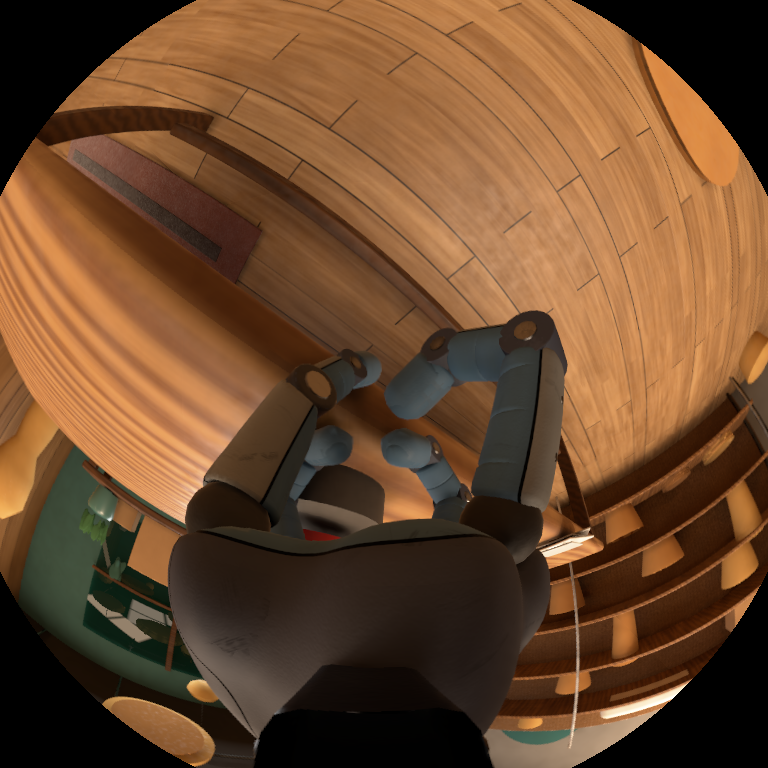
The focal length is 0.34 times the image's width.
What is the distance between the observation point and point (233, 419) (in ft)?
0.434

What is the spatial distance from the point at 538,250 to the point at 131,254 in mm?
986

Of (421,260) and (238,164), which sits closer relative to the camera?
(238,164)

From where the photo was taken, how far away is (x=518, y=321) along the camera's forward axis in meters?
0.067

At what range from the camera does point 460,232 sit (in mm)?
699

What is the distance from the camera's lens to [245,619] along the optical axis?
22 millimetres

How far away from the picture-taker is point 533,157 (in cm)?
47.8

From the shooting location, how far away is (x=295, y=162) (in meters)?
0.560

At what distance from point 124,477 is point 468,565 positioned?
0.815 m

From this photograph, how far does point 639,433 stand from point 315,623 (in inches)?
97.66

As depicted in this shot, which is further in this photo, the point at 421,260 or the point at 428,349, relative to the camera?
the point at 421,260

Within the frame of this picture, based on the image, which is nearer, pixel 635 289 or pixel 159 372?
pixel 159 372

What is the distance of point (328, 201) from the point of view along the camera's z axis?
25.85 inches

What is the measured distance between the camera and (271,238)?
739 millimetres

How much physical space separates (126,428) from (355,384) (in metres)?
0.278

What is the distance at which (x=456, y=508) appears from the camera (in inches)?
4.43

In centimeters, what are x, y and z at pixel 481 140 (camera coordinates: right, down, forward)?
(28.8, -72.0, 47.8)

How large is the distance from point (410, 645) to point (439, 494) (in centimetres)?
11.3

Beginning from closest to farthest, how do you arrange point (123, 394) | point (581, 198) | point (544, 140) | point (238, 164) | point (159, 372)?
point (159, 372) < point (123, 394) < point (238, 164) < point (544, 140) < point (581, 198)

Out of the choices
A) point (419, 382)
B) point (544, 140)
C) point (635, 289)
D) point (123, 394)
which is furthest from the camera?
point (635, 289)

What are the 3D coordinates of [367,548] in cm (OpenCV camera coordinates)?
(-0.2, 2.1, 2.8)

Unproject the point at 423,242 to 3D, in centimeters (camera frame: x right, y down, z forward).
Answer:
(12.7, -45.5, 73.6)

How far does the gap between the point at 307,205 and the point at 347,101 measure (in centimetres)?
42.5
